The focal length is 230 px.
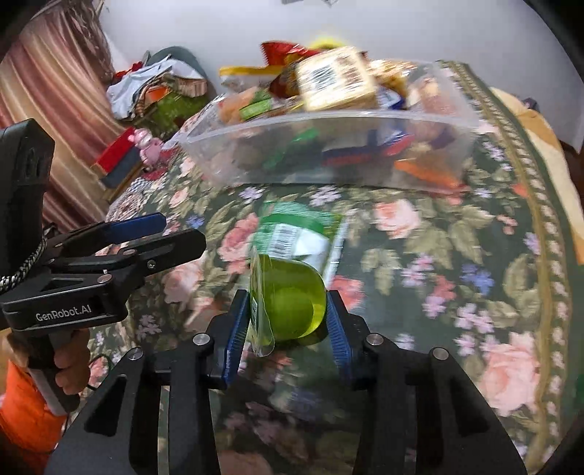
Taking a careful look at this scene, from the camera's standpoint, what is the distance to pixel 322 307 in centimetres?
10.9

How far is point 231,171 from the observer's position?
201mm

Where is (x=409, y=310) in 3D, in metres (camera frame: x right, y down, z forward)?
(0.069, 0.038, 0.108)

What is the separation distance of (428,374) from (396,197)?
0.417 feet

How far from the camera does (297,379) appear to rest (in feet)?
0.35

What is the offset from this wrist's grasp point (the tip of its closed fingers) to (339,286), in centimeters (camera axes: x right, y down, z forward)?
(3.1, -1.1, 0.0)

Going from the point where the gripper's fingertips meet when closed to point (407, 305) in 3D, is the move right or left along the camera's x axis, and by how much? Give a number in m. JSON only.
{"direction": "right", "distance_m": 0.067}

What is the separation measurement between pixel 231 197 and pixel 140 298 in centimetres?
13.6

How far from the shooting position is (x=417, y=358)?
0.06 meters

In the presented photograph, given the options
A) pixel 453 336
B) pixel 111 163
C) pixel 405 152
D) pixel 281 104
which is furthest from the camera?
pixel 111 163

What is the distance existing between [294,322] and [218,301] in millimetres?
70

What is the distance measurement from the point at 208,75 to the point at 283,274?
179.3 centimetres

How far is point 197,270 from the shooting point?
0.18 meters

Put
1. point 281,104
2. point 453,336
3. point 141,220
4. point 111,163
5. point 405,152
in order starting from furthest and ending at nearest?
point 111,163 → point 281,104 → point 141,220 → point 405,152 → point 453,336

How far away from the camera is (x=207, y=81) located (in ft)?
4.20

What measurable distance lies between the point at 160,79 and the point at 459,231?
1.68m

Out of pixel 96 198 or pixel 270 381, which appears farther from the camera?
pixel 96 198

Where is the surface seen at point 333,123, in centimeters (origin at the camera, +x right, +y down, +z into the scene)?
(3.0, -7.3, 12.3)

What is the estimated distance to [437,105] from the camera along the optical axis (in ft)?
0.39

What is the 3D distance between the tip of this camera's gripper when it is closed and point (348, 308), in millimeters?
36

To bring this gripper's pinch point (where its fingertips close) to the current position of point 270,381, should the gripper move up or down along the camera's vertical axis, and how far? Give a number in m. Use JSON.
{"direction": "down", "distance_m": 0.041}

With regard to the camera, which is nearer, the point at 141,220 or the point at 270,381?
the point at 270,381

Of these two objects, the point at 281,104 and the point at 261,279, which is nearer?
the point at 261,279

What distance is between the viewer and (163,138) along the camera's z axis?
4.402ft

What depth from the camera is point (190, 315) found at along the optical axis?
15.3 cm

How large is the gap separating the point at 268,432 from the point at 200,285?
4.62 inches

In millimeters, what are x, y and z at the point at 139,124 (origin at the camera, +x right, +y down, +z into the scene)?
(-1050, -850, 1210)
